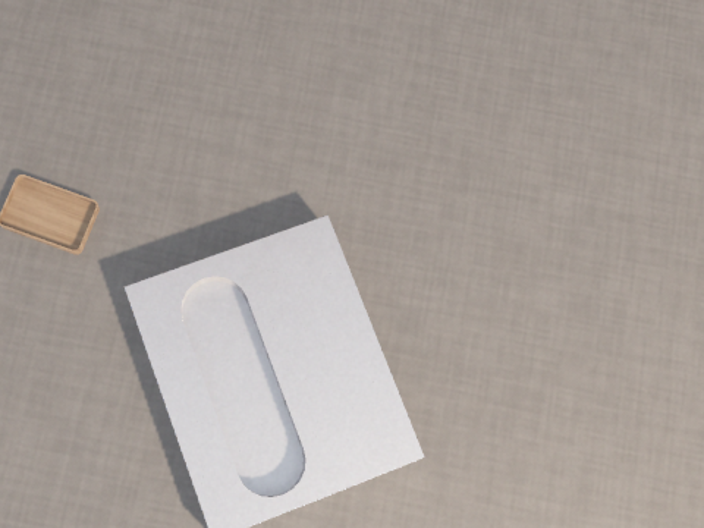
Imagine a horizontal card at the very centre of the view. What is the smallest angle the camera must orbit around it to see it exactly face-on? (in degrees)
approximately 15 deg
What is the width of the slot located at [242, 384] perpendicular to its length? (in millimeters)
approximately 54 mm
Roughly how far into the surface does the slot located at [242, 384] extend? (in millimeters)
approximately 20 mm
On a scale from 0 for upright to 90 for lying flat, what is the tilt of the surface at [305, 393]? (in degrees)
approximately 90 deg
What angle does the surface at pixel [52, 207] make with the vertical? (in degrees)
approximately 90 deg
